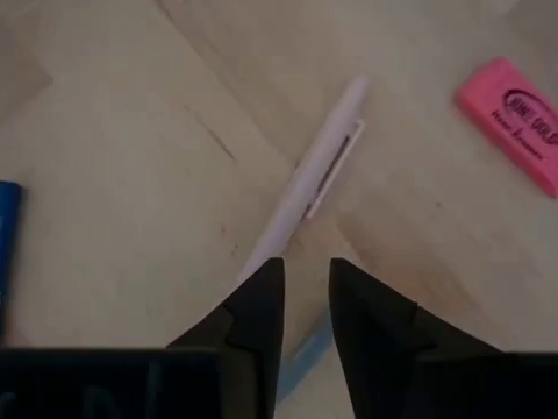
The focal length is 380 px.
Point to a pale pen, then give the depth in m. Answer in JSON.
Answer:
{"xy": [317, 163], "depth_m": 0.133}

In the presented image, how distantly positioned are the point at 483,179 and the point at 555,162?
0.076 feet

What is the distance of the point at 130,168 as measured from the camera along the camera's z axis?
0.134m

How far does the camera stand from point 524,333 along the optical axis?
12.9 centimetres

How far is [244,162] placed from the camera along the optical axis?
13.3 centimetres

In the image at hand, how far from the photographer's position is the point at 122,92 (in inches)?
5.33

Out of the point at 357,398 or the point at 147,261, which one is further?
the point at 147,261

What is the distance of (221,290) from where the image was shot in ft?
0.431

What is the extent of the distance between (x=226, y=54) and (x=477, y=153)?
0.096 metres

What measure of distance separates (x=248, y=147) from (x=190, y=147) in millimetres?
21

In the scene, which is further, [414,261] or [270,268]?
[414,261]

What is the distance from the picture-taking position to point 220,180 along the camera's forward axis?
133 millimetres

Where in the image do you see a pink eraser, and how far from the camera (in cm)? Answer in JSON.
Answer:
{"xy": [524, 123], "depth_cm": 12.7}

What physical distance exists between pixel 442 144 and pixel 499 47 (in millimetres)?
41

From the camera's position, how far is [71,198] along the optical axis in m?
0.134

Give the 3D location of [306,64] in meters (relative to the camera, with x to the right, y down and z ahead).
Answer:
(0.010, -0.052, 0.135)

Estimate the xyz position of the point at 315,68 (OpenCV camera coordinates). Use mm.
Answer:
(13, -50, 135)

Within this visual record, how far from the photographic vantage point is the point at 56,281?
0.133 m

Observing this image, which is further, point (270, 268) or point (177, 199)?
point (177, 199)
